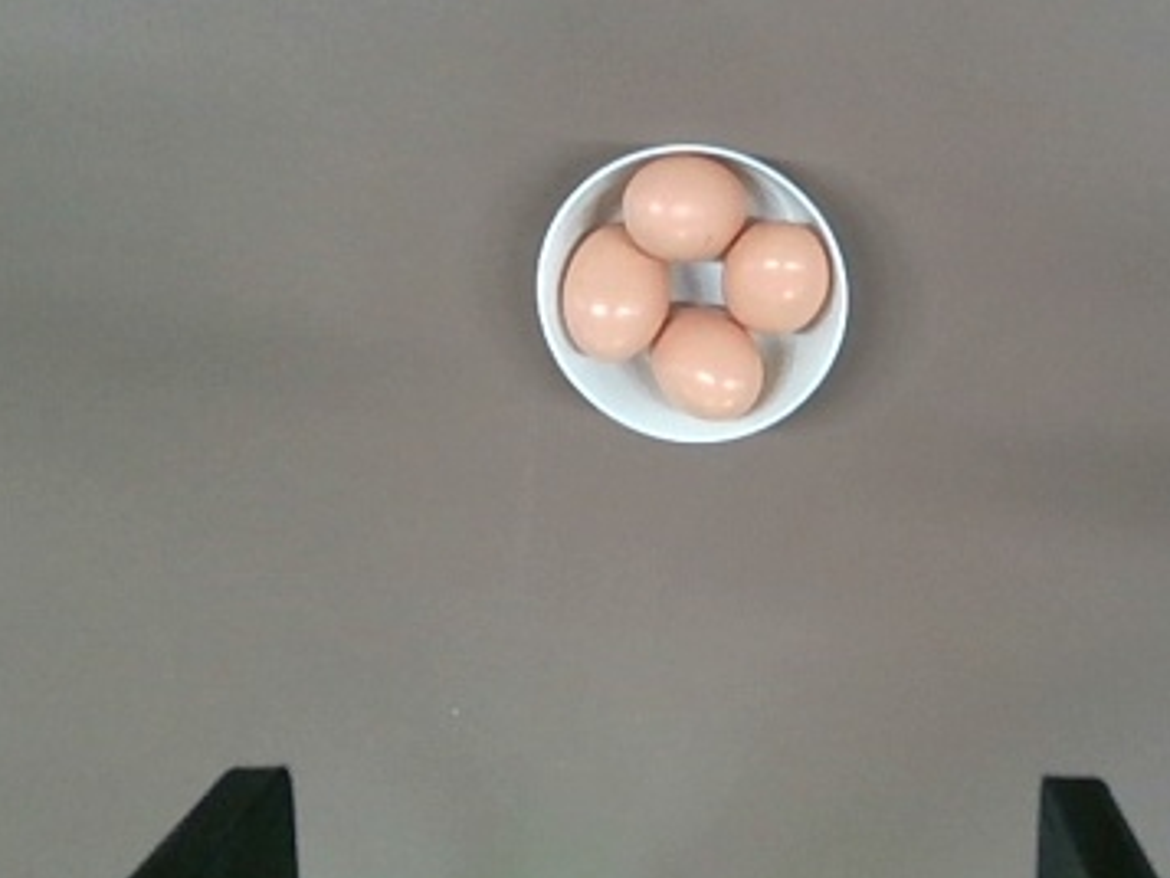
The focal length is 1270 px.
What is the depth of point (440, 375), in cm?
55.2
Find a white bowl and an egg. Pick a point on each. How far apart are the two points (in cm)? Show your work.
White bowl: pixel (617, 388), depth ≈ 50.2 cm
Egg: pixel (617, 296), depth ≈ 47.9 cm
Gap across the image ≈ 3.5 cm
Depth gap = 50.2 - 47.9 = 2.3 cm
Total distance = sqrt(gap across the image^2 + depth gap^2) = sqrt(3.5^2 + 2.3^2) = 4.2 cm
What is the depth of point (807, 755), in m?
0.607
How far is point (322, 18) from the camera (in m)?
0.503
